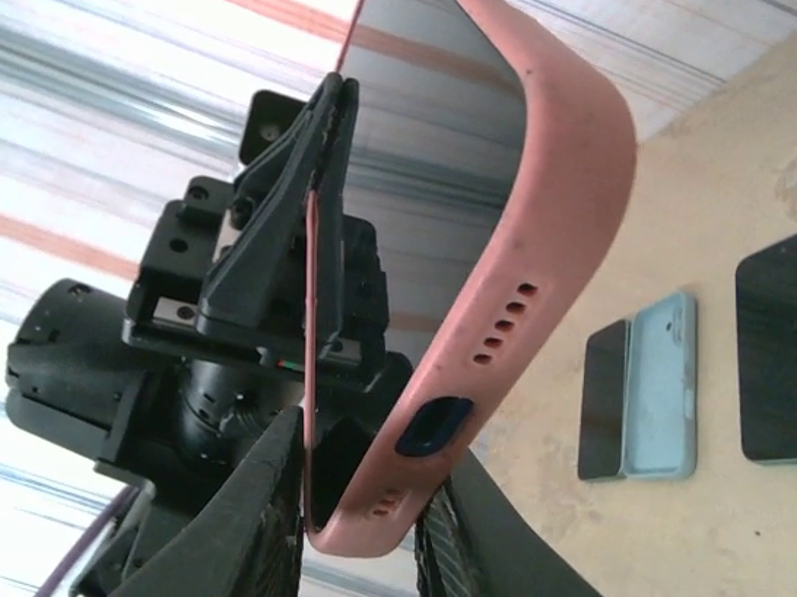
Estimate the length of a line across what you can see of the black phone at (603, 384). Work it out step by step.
Actual size ≈ 14.4 cm
Opposite edges: (598, 478), (607, 327)
Size in the image = sqrt((607 - 598)^2 + (478 - 327)^2) = 151 px
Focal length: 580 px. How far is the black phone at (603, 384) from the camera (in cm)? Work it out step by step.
Distance from the camera = focal length * actual size / size in the image = 580 * 14.4 / 151 = 55.3 cm
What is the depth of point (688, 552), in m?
0.391
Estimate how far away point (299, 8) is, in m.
0.630
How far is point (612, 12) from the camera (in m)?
0.511
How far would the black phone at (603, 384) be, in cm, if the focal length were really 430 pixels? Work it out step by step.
Distance from the camera = focal length * actual size / size in the image = 430 * 14.4 / 151 = 41.0 cm
